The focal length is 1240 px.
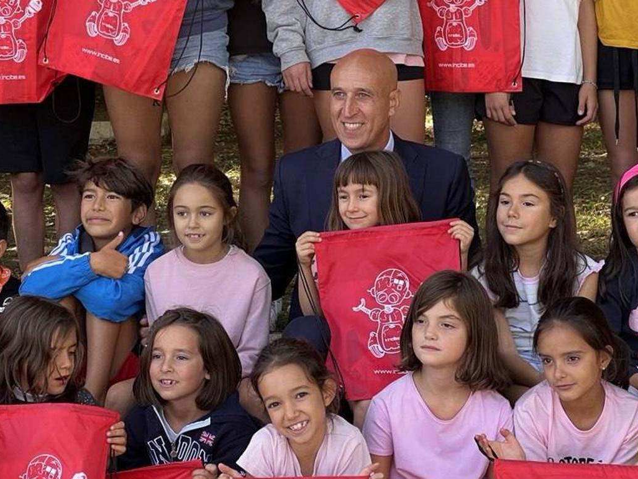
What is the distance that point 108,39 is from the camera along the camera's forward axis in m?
4.71

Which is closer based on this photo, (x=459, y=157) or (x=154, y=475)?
(x=154, y=475)

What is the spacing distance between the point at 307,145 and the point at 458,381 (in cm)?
172

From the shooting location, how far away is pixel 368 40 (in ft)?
15.9

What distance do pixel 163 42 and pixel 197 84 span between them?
26 cm

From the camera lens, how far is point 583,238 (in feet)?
22.4

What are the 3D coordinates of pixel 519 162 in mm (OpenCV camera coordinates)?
(729, -280, 4493)

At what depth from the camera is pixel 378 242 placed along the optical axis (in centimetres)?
430

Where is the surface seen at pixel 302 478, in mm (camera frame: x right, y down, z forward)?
(-49, 693, 3590)

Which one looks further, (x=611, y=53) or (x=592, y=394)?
(x=611, y=53)

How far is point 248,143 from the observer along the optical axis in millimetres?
5187

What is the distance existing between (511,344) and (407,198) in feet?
2.07

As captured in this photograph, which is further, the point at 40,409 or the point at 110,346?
the point at 110,346

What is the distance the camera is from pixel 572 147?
16.8ft

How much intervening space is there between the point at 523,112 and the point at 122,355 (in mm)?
1888

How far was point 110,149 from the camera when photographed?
9.55 m

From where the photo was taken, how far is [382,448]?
4.02m

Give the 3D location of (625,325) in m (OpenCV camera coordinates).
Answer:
(1.07, 0.30, 4.31)

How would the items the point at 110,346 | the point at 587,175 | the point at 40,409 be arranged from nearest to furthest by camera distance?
1. the point at 40,409
2. the point at 110,346
3. the point at 587,175

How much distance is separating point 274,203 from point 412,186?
53 cm

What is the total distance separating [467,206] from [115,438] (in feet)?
5.44

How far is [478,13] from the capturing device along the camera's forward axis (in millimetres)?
4898

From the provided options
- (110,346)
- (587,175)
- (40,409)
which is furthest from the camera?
(587,175)
